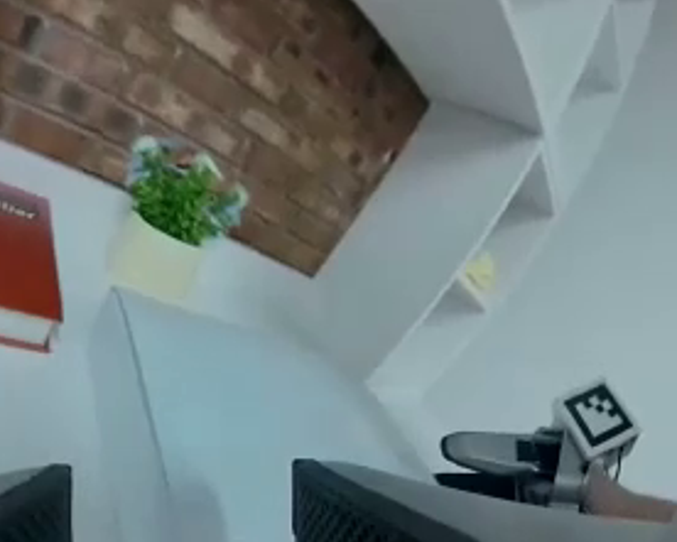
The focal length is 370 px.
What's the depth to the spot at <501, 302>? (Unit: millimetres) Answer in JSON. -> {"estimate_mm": 845}
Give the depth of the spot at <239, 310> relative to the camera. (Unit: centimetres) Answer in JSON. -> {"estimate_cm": 57.9}
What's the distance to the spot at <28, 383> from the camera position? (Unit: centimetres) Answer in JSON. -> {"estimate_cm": 18.0}
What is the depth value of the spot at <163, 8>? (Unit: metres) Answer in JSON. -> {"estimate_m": 0.407}
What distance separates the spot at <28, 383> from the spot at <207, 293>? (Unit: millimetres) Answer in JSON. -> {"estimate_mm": 368}
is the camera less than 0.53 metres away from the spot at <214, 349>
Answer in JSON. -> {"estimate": true}
